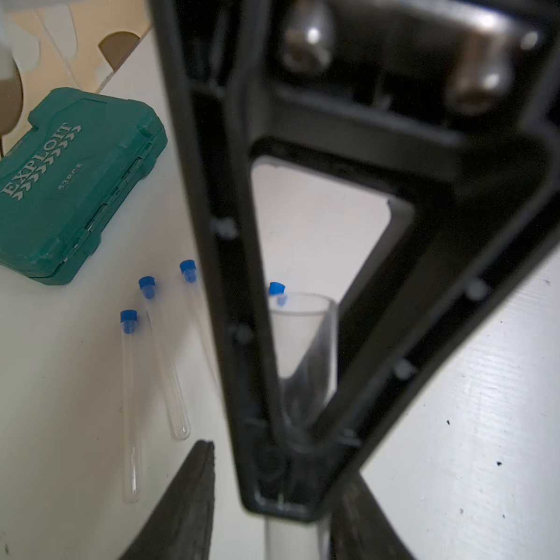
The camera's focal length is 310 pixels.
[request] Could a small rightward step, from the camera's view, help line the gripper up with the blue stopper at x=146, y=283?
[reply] no
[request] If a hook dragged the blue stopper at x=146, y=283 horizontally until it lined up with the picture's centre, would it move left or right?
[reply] right
